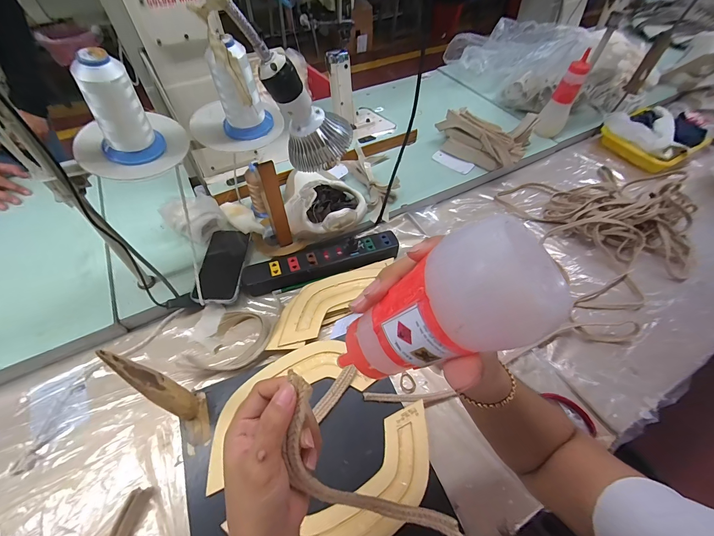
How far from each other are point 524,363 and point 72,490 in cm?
67.6

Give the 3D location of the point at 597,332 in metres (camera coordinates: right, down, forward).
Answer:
(0.417, 0.112, 0.546)

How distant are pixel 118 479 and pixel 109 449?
0.045 meters

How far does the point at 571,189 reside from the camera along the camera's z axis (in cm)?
76.5

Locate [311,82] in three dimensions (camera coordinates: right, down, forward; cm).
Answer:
(-19.5, -78.8, 133.3)

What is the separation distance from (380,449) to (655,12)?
174.8 cm

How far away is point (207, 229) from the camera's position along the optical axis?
62.5 cm

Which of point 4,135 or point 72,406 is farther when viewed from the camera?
point 72,406

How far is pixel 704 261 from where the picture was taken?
784mm

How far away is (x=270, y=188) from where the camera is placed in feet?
1.674

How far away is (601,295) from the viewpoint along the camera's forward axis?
2.029 ft

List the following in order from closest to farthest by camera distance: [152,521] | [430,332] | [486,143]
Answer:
1. [430,332]
2. [152,521]
3. [486,143]

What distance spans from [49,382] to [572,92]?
48.00 inches

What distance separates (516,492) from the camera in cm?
41.7

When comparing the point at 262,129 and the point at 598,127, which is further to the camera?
the point at 598,127

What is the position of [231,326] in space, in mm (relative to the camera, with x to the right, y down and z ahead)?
(-220, 102, 551)

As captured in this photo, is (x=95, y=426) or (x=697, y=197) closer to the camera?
(x=95, y=426)

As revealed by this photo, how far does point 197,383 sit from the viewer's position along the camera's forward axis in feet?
1.637

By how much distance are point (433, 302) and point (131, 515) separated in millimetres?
495

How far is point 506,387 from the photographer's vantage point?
26.6 cm

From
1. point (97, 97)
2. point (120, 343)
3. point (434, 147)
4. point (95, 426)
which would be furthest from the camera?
point (434, 147)

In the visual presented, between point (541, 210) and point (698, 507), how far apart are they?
62.3 cm

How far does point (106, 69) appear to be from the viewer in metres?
0.327
